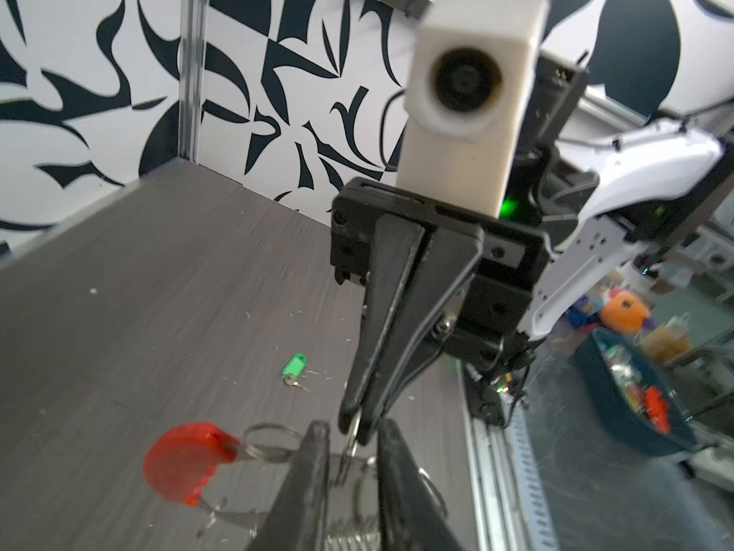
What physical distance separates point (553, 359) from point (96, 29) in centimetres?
105.7

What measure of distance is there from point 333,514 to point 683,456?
0.99m

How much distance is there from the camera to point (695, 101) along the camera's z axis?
59.3 centimetres

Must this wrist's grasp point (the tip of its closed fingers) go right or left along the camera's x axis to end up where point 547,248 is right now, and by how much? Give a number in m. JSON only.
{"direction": "right", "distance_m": 0.084}

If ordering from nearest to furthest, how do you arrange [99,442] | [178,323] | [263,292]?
1. [99,442]
2. [178,323]
3. [263,292]

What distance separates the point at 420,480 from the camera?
70 mm

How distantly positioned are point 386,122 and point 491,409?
57.3cm

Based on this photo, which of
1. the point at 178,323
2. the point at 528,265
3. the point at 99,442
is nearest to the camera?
the point at 528,265

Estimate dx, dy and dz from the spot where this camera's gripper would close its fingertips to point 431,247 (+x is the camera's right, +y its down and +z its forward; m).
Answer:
(0.032, -0.058, 0.030)

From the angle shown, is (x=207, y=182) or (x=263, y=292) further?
(x=207, y=182)

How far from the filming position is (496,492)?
475mm

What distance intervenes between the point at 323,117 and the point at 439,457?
0.66 m

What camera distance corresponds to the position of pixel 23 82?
0.36m

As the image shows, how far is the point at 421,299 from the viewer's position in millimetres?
115

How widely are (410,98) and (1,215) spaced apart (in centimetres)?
59.4

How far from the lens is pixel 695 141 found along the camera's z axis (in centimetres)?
31.5

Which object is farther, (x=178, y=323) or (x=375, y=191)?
(x=178, y=323)

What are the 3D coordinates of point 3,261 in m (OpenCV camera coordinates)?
(-0.505, -0.018, 0.399)

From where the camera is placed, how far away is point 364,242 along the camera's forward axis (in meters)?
0.17

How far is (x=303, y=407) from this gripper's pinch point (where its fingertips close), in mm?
371

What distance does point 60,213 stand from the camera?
18.92 inches

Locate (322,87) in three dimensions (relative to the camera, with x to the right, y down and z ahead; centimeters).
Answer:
(-9.8, -38.0, 64.6)

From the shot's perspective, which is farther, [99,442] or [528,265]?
[99,442]

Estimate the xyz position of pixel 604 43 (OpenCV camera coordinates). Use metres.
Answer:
(0.422, -0.388, 0.556)

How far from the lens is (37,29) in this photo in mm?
357

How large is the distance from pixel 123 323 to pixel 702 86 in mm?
1033

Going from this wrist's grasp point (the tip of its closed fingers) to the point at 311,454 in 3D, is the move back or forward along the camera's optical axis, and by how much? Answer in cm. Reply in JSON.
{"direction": "back", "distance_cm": 1.9}
